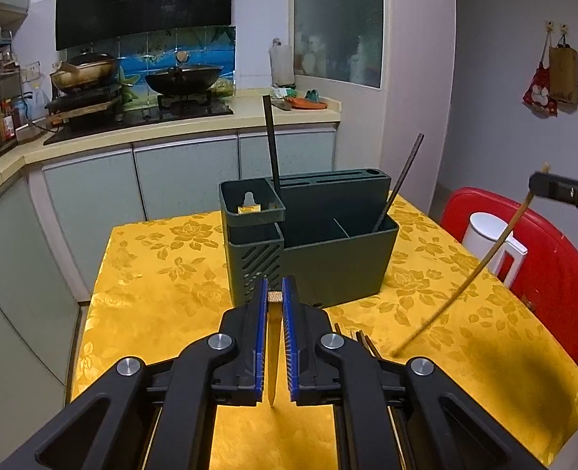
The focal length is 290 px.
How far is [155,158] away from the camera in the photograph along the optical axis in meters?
0.87

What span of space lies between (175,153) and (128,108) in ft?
1.75

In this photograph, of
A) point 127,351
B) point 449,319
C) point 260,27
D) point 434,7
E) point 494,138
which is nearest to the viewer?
point 127,351

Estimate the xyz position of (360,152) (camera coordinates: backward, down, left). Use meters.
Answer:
(-0.958, -0.282, -0.250)

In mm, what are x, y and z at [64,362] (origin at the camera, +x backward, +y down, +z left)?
(-780, 509, 839)

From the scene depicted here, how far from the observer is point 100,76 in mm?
808

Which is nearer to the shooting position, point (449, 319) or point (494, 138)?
point (449, 319)

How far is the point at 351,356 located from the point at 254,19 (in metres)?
1.57

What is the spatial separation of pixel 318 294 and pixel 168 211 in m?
0.80

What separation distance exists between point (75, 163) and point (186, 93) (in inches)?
20.11

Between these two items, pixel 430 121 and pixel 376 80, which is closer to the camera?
pixel 376 80

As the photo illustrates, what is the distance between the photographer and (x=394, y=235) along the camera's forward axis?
1.136ft

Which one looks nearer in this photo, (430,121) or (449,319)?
(449,319)

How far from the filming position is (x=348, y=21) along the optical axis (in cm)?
81.6

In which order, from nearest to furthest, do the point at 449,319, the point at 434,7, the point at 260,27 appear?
the point at 449,319 < the point at 434,7 < the point at 260,27

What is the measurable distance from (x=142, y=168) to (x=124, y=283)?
61.2 cm

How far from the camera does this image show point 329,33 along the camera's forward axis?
0.96 meters

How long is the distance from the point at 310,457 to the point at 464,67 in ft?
7.87

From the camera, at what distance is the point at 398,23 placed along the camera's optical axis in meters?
0.63

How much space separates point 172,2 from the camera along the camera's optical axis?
34.88 inches

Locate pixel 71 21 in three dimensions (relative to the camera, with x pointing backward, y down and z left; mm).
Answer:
(-730, -927, 945)

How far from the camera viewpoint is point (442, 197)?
83.97 inches

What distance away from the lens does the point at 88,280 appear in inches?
39.97
